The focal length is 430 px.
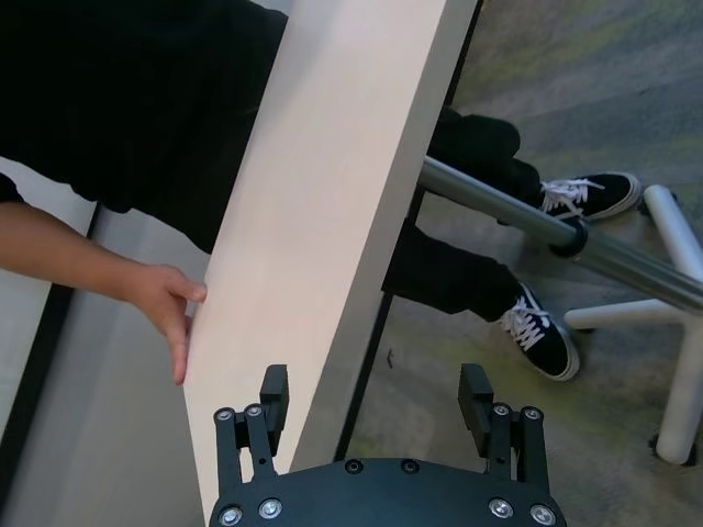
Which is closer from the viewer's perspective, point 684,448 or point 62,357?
point 684,448

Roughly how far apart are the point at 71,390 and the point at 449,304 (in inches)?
42.40

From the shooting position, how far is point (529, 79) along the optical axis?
1.28m

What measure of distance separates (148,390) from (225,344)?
110.4 centimetres

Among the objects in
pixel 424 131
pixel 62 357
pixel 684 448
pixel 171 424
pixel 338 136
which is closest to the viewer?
pixel 424 131

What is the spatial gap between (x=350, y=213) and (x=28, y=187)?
1226 mm

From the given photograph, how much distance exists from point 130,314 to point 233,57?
943 millimetres

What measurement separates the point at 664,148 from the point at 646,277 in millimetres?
480

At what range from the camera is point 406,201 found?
203 millimetres

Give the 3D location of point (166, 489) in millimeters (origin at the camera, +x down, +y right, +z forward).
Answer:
(707, -576, 1366)

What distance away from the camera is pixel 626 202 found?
900 mm

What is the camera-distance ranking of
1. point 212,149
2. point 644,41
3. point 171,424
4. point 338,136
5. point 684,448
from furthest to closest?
point 171,424 → point 644,41 → point 684,448 → point 212,149 → point 338,136

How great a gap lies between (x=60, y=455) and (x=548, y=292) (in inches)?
55.05

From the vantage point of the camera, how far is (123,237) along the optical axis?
4.009 feet

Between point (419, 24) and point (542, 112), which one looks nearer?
point (419, 24)

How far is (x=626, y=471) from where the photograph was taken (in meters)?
0.78

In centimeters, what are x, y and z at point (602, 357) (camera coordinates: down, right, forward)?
(18.3, 52.4, 87.5)

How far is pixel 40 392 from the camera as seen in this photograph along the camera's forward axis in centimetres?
117.3

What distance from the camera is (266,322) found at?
28.9 centimetres

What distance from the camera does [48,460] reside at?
120.8cm

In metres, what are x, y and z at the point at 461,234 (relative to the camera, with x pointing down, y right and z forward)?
(-0.106, 0.365, 1.363)

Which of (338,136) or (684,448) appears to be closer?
(338,136)

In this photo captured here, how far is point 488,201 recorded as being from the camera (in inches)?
17.65
